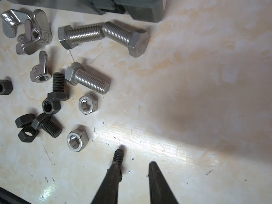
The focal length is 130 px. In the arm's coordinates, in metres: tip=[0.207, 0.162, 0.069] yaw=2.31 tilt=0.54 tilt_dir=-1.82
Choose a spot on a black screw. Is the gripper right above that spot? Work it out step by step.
Black screw: at (118, 156)
Going straight down, the gripper lands at: (152, 142)
Error right in the picture ≈ -0.038 m
Error up in the picture ≈ -0.017 m
Picture right, in the arm's axes = (cos(yaw), sin(yaw)) = (cos(2.31), sin(2.31)) = (-0.674, 0.739)
Picture up, in the arm's axes = (-sin(yaw), cos(yaw)) = (-0.739, -0.674)
Move = error right × picture right + error up × picture up = -0.038 × (-0.674, 0.739) + (-0.017) × (-0.739, -0.674) = (0.038, -0.017) m
Target = tip + move = (0.207, 0.162) + (0.038, -0.017) = (0.245, 0.145) m
Distance to move = √(0.038² + (-0.017)²) = 0.042 m
Lined up (within 0.02 m)? 0.042 ≥ 0.02, so no
